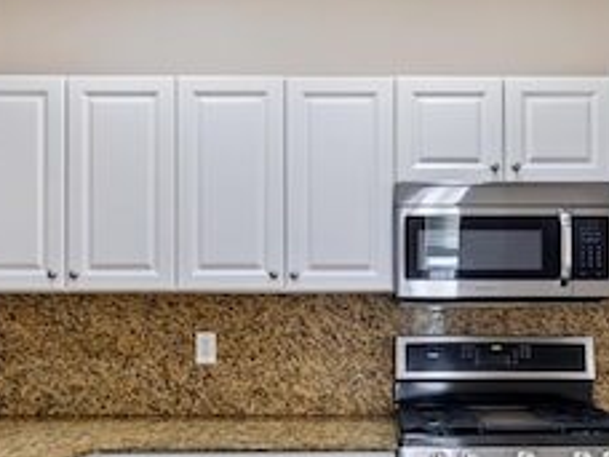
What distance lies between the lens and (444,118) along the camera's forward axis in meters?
3.11

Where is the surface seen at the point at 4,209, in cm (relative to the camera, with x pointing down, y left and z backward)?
(-5, 102, -322)

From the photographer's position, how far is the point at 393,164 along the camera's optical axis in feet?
10.2

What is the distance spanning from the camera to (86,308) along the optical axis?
11.5 ft

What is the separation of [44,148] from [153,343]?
81cm

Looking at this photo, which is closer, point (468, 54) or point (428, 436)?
point (428, 436)

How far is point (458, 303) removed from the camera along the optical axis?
321 centimetres

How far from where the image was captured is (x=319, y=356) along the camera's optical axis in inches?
134

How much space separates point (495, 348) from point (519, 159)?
2.31 feet

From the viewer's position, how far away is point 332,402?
3.38m

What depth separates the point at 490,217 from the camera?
2998 mm

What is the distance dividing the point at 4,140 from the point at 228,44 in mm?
895

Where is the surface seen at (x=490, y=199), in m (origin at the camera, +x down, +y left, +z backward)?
(-0.10, -0.63, -3.01)

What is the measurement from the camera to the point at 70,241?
3.20 metres

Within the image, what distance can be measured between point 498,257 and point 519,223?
0.45ft

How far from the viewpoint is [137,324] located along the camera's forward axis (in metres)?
3.48

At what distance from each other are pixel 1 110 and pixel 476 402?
1.96 meters

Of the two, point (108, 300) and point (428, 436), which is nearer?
point (428, 436)

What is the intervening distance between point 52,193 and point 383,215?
114 centimetres

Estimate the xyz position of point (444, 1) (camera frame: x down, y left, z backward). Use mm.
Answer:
(-858, -544, -3487)
